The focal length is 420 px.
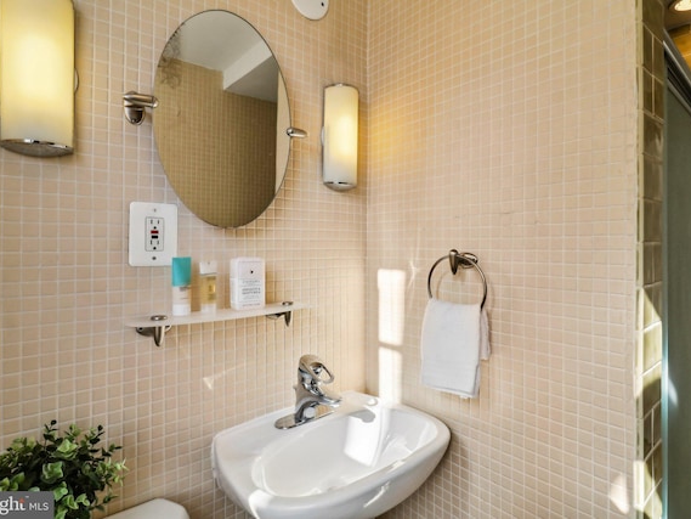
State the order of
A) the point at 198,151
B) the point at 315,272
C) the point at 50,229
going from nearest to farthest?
the point at 50,229 → the point at 198,151 → the point at 315,272

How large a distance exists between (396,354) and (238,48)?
3.70 ft

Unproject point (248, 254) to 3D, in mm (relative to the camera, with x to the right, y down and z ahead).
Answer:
(-296, -15, 1277)

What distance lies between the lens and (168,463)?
3.70ft

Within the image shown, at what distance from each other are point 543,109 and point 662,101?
29 centimetres

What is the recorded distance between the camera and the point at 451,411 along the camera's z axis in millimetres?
1339

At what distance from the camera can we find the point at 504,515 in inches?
47.1

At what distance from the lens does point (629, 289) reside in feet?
3.11

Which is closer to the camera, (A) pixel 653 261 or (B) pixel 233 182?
(A) pixel 653 261

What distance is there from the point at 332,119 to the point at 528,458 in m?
1.22

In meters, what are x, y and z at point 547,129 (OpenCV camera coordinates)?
(0.54, -0.35, 1.09)

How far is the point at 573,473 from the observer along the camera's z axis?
3.45ft

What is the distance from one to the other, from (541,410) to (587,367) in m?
0.18

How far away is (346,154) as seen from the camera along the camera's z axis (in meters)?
1.45

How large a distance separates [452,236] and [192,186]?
0.79 metres

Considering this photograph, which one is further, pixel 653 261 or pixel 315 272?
pixel 315 272

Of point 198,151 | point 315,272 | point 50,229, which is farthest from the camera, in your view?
point 315,272

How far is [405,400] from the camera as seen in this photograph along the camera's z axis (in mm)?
1491

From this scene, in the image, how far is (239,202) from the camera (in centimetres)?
124

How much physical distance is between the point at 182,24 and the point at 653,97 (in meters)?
1.23

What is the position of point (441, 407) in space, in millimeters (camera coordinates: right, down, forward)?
(319, 492, 1369)

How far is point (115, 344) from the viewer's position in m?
1.04

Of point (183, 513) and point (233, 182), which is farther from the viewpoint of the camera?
point (233, 182)
